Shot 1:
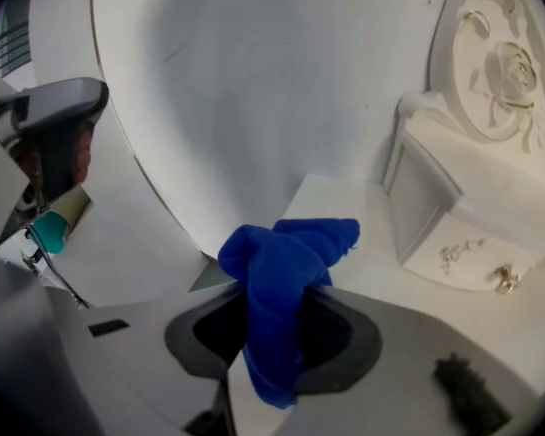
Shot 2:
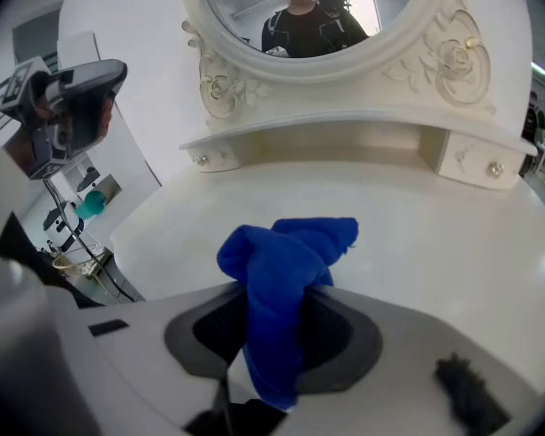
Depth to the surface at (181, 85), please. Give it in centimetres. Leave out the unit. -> 36.6
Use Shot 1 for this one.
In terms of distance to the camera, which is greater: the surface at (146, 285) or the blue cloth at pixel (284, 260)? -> surface at (146, 285)
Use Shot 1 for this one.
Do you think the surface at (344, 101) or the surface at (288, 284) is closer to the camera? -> surface at (288, 284)
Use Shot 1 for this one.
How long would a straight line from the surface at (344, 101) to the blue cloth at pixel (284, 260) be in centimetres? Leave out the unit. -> 19.6
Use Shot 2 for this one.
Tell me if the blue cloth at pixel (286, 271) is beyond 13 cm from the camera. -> no
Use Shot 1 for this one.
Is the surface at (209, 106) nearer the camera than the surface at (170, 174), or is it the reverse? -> surface at (209, 106)
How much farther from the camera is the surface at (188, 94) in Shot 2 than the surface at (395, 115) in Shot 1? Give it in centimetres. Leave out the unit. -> 25.9
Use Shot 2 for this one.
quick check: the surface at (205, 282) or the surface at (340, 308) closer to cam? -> surface at (340, 308)
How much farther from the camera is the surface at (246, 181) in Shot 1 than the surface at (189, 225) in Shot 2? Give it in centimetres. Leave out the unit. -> 8.3
